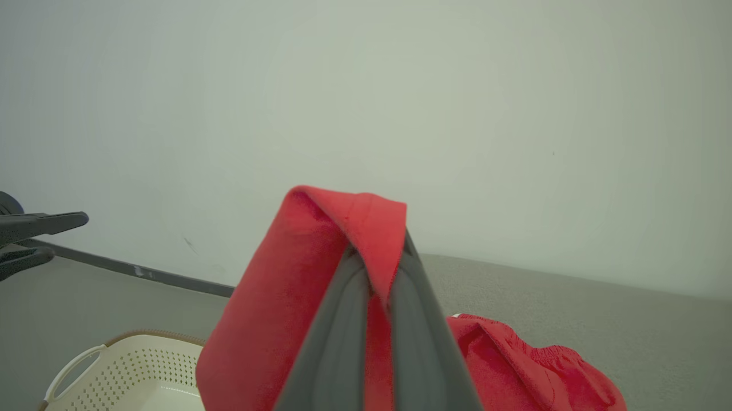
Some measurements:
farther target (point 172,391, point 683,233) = Point 172,391
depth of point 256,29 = 52 cm
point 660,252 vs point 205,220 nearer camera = Point 660,252
